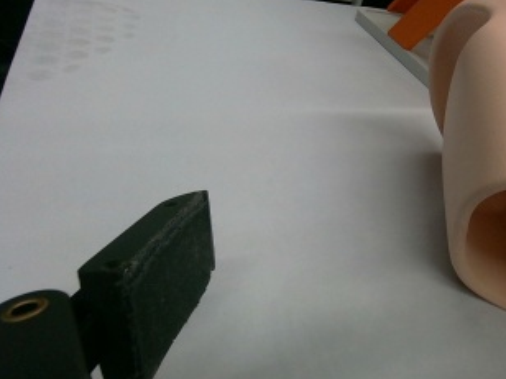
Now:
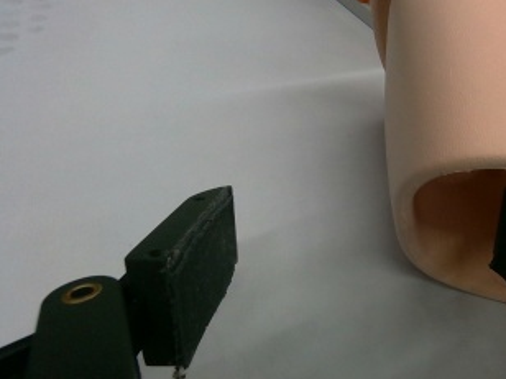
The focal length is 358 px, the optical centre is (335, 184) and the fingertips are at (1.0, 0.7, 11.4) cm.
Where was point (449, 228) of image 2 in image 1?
[495, 250]
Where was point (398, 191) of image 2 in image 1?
[463, 201]
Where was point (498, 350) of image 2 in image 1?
out of view
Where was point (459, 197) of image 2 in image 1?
out of view
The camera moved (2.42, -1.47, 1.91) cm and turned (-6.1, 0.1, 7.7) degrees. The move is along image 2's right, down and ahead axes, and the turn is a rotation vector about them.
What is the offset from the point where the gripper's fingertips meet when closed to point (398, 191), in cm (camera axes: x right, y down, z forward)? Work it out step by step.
Same point in image 1: (463, 201)
Lens distortion: small
Without the rotation = (463, 201) rotated by (6.1, -0.1, -7.7) degrees = (461, 146)
Shift in x = 461 − 398 = 63 px
Pixels from centre = 461 − 335 = 126 px
Depth = (focal length × move right − pixels from centre × move ahead) ÷ shift = (358 × 2.42 − 126 × 1.91) ÷ 63 = (866.36 − 240.66) ÷ 63 = 625.7 ÷ 63 = 9.9 cm
Right of the camera = (x − centre x) × depth ÷ focal length = (398 − 335) × 9.9 ÷ 358 = 1.7 cm
Down from the camera = (y − centre y) × depth ÷ focal length = (191 − 184) × 9.9 ÷ 358 = 0.2 cm
From the fingertips = (right, down, depth) − fingertips = (1.7, 0.2, 9.9) − (1.0, 0.7, 11.4) = (0.7, -0.5, -1.5) cm
If I closed now, would that point be between the fingertips? yes
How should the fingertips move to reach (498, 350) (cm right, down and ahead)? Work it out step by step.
Same point in image 1: out of view, so can't triangulate
Depth by eye ≈ 12.6 cm
Right of the camera = (x − centre x) × depth ÷ focal length = (498 − 335) × 12.6 ÷ 358 = 5.7 cm
Down from the camera = (y − centre y) × depth ÷ focal length = (350 − 184) × 12.6 ÷ 358 = 5.8 cm
From the fingertips = (right, down, depth) − fingertips = (5.7, 5.8, 12.6) − (1.0, 0.7, 11.4) = (4.7, 5.1, 1.2) cm
If I closed now, would that point be between the fingertips? no
